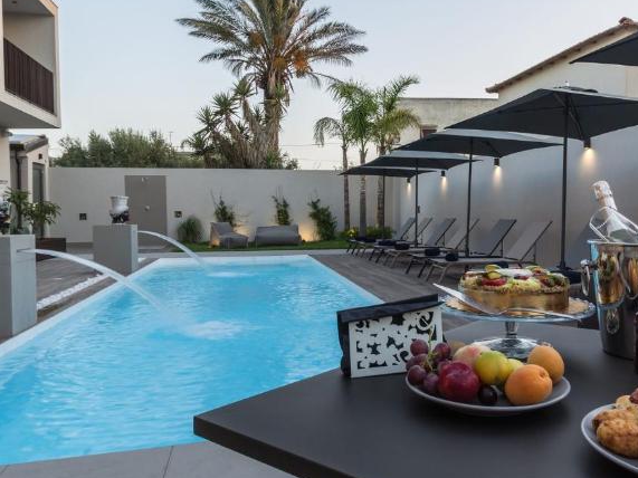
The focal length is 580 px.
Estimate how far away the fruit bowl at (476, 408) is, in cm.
93.0
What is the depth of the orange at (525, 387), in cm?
93.9
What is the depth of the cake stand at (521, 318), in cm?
134.6
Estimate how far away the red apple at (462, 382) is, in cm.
94.7
